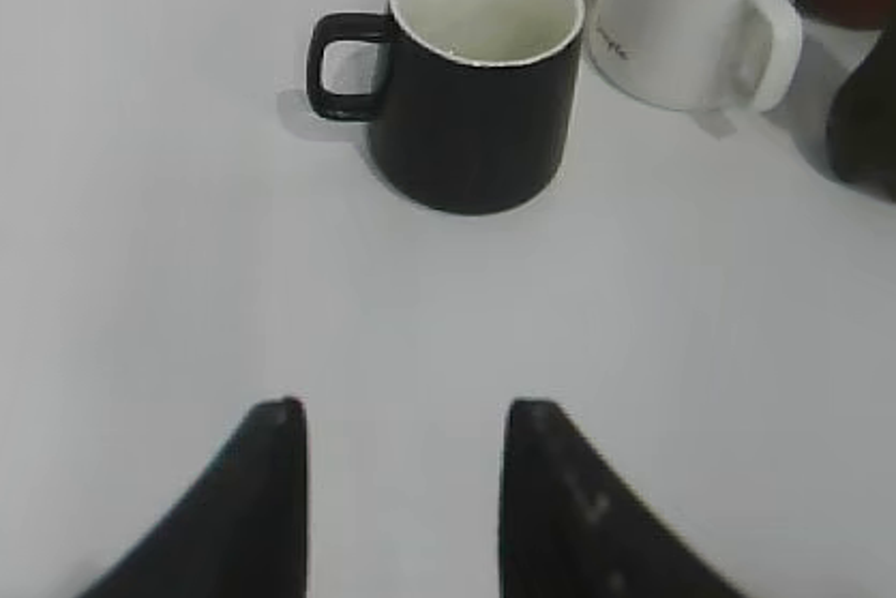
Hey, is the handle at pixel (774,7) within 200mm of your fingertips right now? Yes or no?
No

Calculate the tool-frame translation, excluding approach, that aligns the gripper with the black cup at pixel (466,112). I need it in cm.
Shift 3cm to the right and 4cm down.

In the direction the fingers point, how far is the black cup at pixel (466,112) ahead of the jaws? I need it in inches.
12in.

